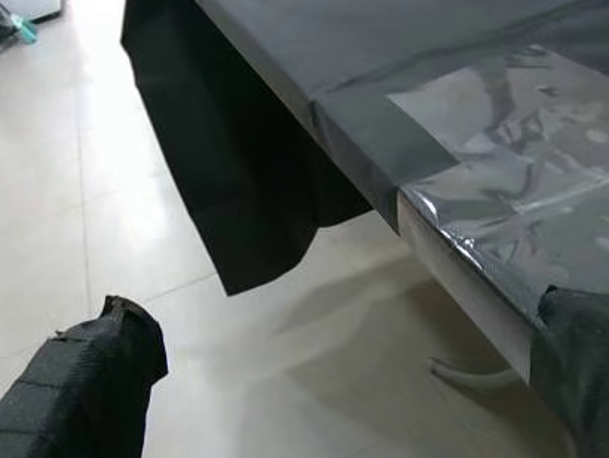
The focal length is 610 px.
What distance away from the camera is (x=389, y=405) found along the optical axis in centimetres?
92.2

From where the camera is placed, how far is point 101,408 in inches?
3.07

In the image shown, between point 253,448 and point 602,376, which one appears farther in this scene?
point 253,448

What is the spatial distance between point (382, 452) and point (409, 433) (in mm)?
50

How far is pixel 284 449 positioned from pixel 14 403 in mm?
886

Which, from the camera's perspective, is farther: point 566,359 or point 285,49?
point 285,49

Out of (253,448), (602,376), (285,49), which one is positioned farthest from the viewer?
(253,448)

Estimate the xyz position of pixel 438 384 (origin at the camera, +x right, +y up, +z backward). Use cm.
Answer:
(21.1, -24.2, -93.3)

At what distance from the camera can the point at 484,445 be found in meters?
0.836

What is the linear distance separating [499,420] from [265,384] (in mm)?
379

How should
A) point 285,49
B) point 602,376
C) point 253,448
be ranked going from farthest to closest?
point 253,448 > point 285,49 > point 602,376

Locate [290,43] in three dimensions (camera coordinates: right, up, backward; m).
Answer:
(-0.005, 0.079, -0.265)

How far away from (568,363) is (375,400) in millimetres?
885

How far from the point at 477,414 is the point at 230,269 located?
0.426 metres

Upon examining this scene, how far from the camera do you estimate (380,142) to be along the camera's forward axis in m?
0.186

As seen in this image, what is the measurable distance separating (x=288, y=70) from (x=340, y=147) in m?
0.058

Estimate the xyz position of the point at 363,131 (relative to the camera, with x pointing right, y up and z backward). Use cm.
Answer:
(1.9, 3.0, -19.3)

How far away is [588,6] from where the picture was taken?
22.6cm

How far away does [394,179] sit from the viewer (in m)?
0.170

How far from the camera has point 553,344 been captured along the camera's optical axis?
0.303 ft

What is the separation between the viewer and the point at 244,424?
955 mm

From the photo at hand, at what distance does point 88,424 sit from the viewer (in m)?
0.074

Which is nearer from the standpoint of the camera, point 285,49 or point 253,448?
point 285,49
